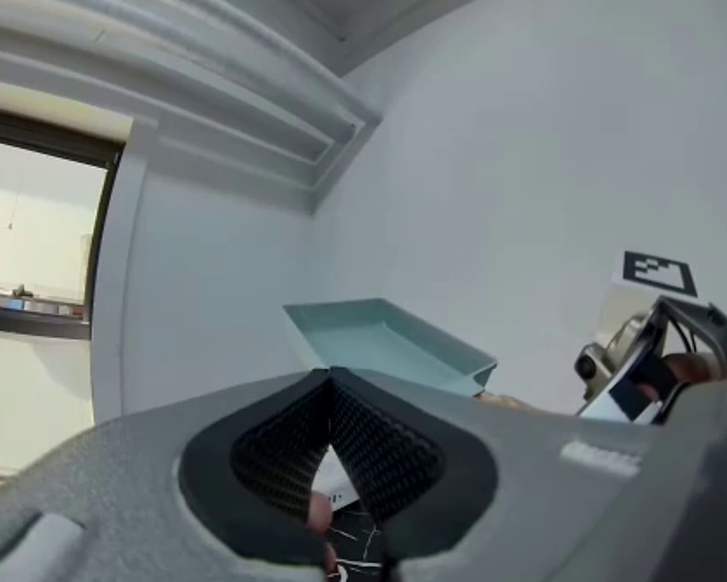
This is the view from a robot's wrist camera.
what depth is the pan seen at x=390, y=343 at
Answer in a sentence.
The pan seen at x=390, y=343 is at a depth of 333 millimetres.
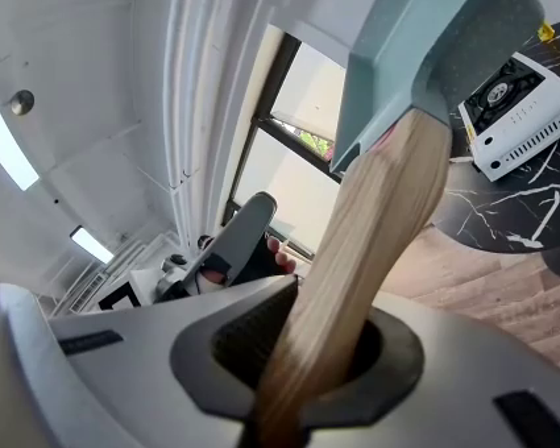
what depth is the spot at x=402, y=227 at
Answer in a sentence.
The spot at x=402, y=227 is at a depth of 61 millimetres.
